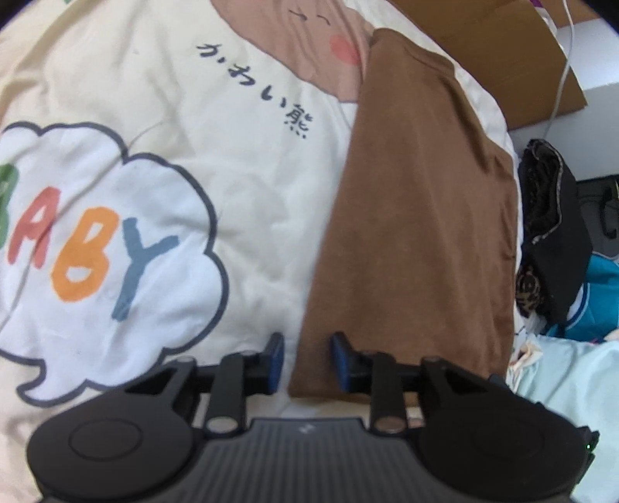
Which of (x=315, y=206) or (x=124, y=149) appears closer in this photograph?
(x=124, y=149)

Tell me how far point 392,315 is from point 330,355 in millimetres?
53

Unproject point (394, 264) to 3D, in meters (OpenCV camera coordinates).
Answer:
(0.059, -0.006, 0.187)

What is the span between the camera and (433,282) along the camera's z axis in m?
0.201

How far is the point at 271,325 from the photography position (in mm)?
152

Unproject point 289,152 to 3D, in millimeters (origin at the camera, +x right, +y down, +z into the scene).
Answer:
(-10, -75, 165)

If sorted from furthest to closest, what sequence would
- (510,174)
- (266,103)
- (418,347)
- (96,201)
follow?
1. (510,174)
2. (418,347)
3. (266,103)
4. (96,201)

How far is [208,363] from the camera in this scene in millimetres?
131

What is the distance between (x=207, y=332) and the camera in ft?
0.436

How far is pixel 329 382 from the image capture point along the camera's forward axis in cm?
15.8

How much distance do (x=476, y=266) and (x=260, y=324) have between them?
20.1cm

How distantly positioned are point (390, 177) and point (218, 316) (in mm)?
147

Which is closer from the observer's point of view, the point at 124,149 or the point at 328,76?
the point at 124,149

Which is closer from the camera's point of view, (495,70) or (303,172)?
(303,172)

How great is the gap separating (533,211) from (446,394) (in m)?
0.435

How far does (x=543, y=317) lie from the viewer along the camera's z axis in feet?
1.419

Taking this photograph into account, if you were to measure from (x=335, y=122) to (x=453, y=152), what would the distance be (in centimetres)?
14.5

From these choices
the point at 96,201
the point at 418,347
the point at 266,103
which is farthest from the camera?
the point at 418,347

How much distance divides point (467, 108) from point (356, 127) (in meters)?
0.176

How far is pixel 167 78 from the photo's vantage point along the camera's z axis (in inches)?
4.93

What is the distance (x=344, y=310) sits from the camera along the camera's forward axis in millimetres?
169

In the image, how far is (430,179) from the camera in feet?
0.701

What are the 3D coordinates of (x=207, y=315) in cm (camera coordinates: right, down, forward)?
(-4.8, 2.1, 13.4)
